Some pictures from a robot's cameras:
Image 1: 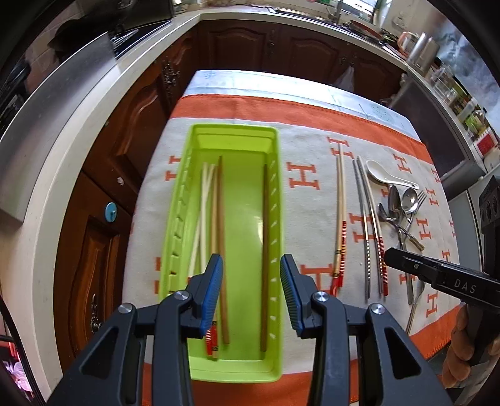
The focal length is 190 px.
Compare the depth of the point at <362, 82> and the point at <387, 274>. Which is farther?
the point at <362, 82>
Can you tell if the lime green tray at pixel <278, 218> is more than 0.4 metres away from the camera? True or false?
false
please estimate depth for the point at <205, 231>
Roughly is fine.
about 0.22 metres
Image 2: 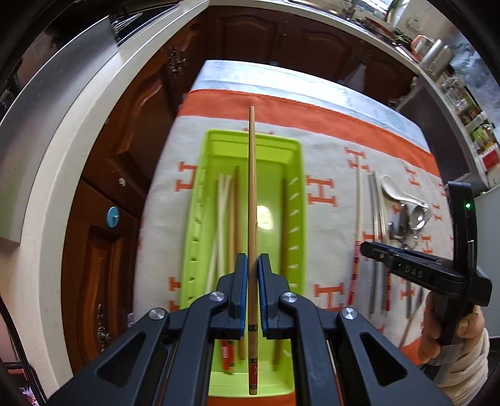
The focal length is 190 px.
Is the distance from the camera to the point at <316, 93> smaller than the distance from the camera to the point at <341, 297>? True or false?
false
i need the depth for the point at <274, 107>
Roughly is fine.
about 0.29 metres
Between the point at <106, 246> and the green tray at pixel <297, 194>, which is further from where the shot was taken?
the point at <106, 246>
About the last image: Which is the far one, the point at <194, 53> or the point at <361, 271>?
the point at <194, 53>
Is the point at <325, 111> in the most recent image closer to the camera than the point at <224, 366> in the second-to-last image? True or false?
false
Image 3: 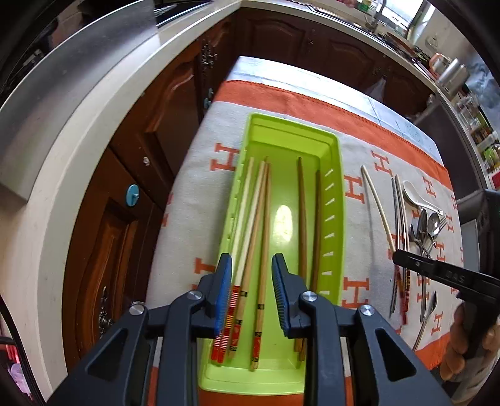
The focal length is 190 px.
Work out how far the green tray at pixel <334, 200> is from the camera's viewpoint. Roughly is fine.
about 0.20 metres
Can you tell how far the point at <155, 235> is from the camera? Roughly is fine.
about 0.40 metres
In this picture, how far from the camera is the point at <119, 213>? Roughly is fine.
about 0.25 metres
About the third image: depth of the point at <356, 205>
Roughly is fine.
about 0.24 metres
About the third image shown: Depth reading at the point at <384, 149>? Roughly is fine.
about 0.29 metres
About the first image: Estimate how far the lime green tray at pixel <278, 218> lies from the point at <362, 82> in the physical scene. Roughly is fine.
about 1.07 metres
